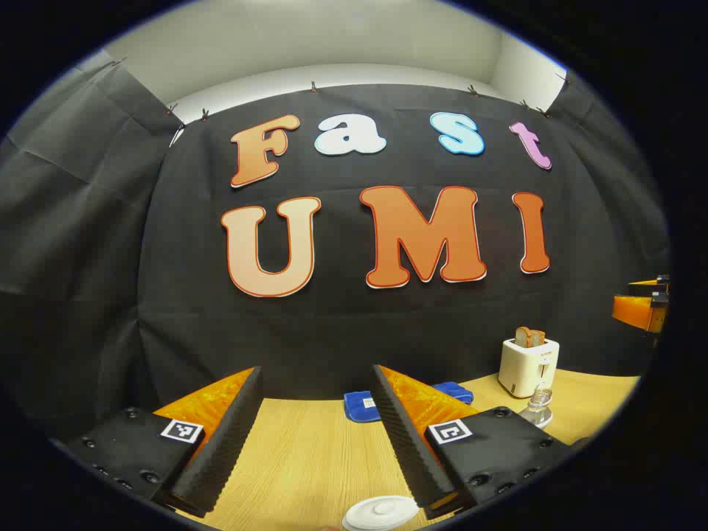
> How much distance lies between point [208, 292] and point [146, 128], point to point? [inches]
My estimate is 34.9 inches.
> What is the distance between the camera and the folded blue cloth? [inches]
Looks like 21.3 inches.
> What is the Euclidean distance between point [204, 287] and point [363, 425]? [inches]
It's about 25.0 inches.
